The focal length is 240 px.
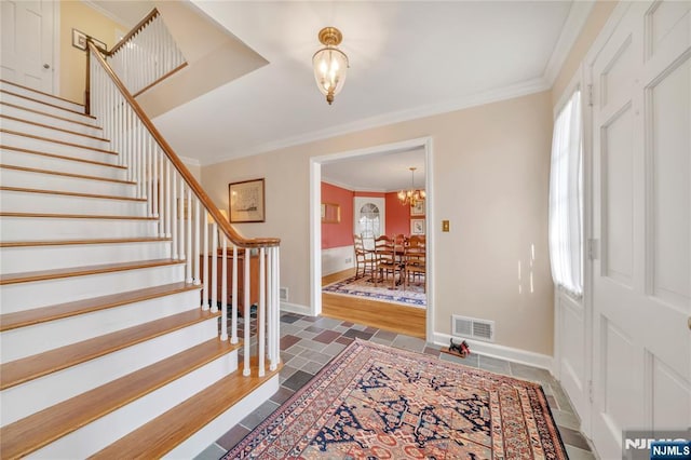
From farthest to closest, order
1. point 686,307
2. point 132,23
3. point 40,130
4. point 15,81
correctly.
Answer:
point 132,23, point 15,81, point 40,130, point 686,307

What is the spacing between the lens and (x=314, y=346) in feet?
8.10

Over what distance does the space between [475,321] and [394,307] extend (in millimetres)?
1447

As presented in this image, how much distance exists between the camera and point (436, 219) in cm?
252

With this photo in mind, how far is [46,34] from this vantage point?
3156 millimetres

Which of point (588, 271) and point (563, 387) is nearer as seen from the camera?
point (588, 271)

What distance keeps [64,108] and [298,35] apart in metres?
3.08

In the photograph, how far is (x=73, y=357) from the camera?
1172mm

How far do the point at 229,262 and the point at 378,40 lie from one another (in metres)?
3.07

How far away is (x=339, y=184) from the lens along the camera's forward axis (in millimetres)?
6871

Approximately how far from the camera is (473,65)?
6.31ft

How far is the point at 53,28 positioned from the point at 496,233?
20.0 feet

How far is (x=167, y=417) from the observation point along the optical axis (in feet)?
4.25

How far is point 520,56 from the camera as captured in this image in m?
1.82

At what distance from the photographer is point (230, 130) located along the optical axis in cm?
319

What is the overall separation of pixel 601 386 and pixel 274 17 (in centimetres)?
277

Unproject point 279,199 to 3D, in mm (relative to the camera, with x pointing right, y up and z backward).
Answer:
(-1006, 466, -3615)

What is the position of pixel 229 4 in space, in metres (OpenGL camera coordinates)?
(-0.69, 1.35, -1.43)

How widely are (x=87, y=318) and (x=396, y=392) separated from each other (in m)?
2.01

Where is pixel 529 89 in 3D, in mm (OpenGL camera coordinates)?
(1622, 1242, -2104)

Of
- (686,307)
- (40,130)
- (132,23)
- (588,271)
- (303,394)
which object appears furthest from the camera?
(132,23)

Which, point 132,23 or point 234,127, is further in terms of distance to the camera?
point 132,23

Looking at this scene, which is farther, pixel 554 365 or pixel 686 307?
pixel 554 365
